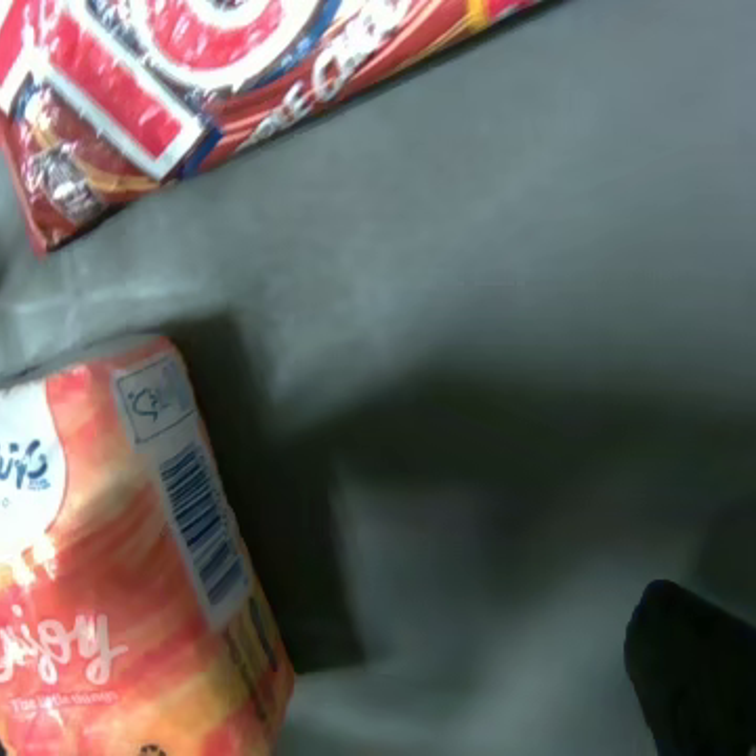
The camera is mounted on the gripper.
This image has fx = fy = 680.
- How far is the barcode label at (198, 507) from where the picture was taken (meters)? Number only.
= 0.113
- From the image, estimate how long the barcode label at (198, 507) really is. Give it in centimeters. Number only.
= 2.7
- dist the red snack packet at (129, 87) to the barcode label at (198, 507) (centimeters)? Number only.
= 6.6
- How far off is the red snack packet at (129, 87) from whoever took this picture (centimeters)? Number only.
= 10.0
